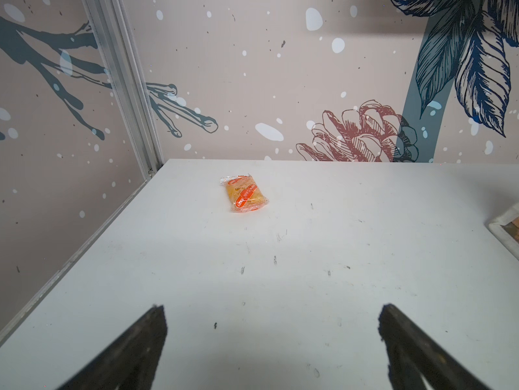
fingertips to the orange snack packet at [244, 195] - 9.8 inches
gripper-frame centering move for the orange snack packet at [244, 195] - left 1.4 inches, down 2.7 inches
